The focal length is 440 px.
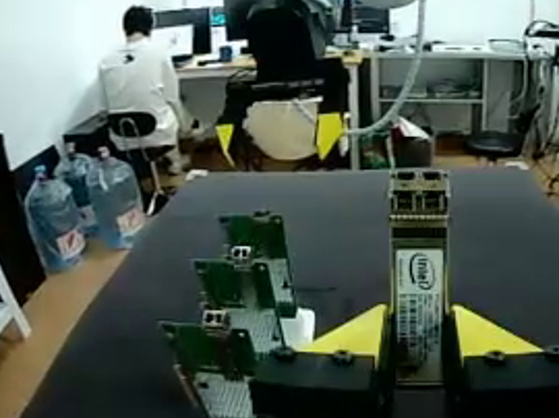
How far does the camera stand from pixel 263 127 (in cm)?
199.7

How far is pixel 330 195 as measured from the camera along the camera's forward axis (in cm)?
76.7

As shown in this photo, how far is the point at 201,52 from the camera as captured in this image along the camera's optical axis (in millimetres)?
3071

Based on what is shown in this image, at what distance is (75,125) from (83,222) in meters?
0.781

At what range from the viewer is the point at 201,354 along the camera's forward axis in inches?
11.33

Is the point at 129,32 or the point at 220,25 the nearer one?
the point at 129,32

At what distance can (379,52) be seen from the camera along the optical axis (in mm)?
2462

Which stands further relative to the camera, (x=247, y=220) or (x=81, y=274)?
(x=81, y=274)

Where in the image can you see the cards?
(228, 303)

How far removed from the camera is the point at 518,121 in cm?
173.3

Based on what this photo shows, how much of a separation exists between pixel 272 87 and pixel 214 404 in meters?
0.318

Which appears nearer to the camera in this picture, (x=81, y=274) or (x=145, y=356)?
(x=145, y=356)

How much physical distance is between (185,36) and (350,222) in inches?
110.29

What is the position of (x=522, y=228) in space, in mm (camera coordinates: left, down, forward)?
(-358, 38, 579)

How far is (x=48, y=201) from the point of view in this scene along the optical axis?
6.272 ft

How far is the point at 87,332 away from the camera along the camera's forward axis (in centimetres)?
50.3

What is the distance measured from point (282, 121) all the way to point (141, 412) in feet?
5.500

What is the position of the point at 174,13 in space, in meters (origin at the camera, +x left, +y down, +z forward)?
(0.865, -1.393, 2.992)

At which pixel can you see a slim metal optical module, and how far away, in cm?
[417, 284], 10.7 cm
